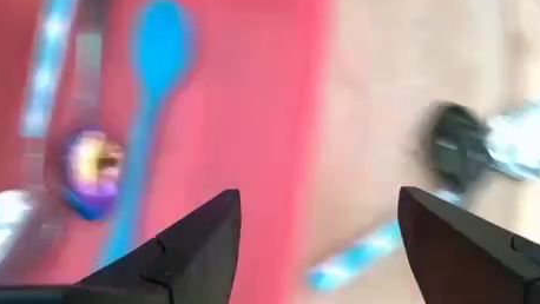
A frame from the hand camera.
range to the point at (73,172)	8.5 in.
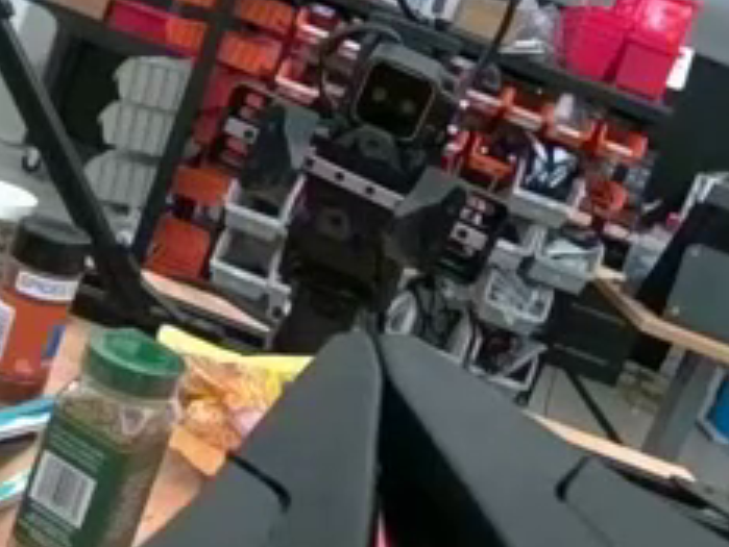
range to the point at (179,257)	109.8 in.
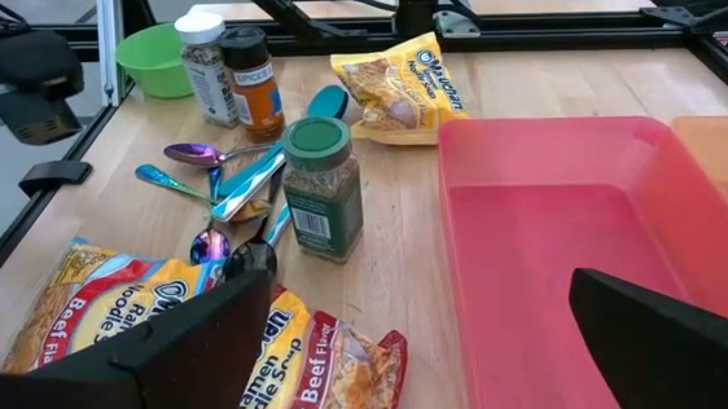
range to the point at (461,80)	20.1 in.
